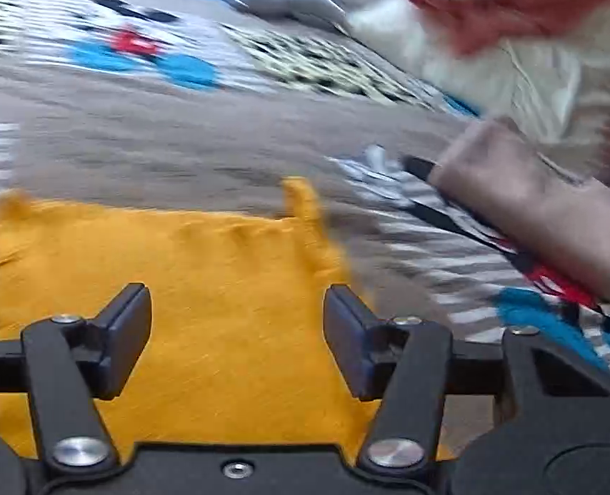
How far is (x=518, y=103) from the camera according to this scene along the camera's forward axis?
2.584 ft

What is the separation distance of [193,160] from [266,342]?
0.680 ft

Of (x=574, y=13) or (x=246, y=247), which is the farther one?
(x=574, y=13)

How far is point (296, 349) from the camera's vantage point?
289 millimetres

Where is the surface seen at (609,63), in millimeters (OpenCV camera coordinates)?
(535, -290, 768)

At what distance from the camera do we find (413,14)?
0.949 m

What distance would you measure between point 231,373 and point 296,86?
0.497 metres

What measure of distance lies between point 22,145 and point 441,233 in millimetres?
370

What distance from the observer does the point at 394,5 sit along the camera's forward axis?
3.283ft

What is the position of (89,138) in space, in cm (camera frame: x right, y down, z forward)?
(-17.7, -8.8, 40.6)

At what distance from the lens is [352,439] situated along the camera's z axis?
0.250m

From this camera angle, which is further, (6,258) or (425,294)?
(425,294)

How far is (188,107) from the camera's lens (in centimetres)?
51.8

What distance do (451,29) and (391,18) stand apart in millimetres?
152

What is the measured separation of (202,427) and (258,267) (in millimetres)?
130

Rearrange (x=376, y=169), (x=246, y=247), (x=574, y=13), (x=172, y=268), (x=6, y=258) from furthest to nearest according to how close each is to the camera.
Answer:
(x=574, y=13) → (x=376, y=169) → (x=246, y=247) → (x=172, y=268) → (x=6, y=258)

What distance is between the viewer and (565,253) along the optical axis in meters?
0.493

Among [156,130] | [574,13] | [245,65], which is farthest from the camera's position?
[574,13]

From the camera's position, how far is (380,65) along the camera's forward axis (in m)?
0.926

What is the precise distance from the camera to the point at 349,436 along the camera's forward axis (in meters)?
0.251

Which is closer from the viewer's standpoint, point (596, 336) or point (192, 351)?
point (192, 351)

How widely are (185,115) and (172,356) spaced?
0.307m

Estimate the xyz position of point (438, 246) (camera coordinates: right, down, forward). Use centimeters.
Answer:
(11.9, 0.1, 46.3)
